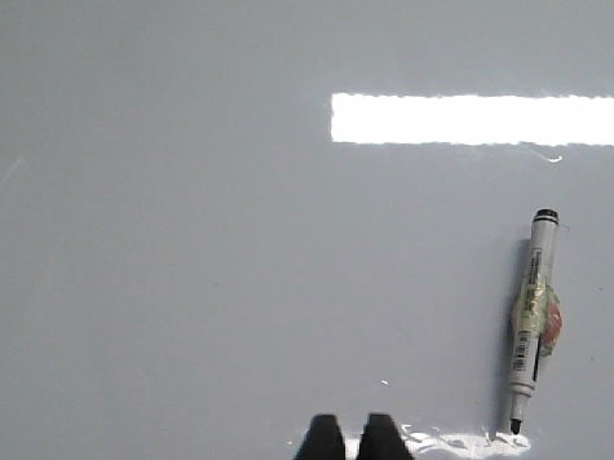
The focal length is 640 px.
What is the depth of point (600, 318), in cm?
39.4
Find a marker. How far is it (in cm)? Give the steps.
Pixel: (531, 304)
Endpoints: (516, 433), (543, 210)
Size in pixels = √((543 - 516)² + (433 - 210)²) = 225 px
Real size ≈ 13.8 cm
Distance = focal length · real size / size in pixels = 640 · 13.8 / 225 = 39.3 cm
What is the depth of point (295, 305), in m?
0.378
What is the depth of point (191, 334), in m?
0.367
